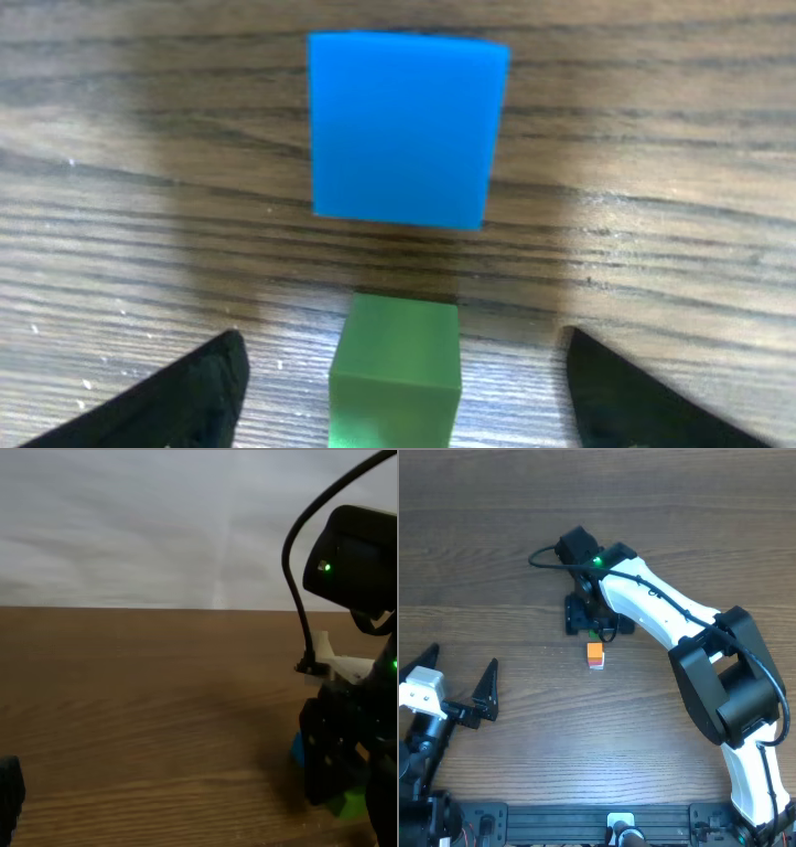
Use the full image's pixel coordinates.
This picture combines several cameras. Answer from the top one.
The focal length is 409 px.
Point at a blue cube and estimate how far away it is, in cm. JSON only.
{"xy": [408, 130], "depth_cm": 5.7}
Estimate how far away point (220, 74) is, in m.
0.083
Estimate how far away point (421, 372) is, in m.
0.081
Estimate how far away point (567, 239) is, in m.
0.092
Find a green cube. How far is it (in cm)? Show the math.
Pixel: (397, 366)
Edge pixels: (329, 371), (461, 371)
Apparent size = 461 - 329 = 132 px
True size ≈ 2.6 cm
Distance = focal length * true size / apparent size = 409 * 2.6 / 132 = 8.1 cm
